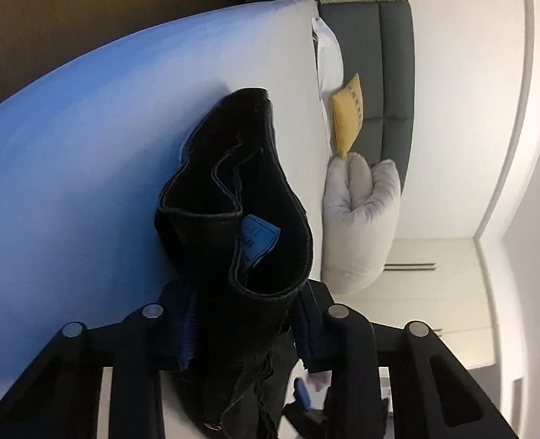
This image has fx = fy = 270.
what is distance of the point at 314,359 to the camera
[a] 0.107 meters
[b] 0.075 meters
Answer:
b
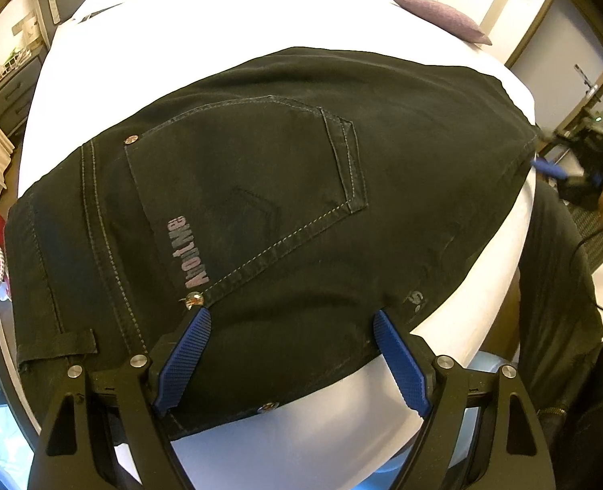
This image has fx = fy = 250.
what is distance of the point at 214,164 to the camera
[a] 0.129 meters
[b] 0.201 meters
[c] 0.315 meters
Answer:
a
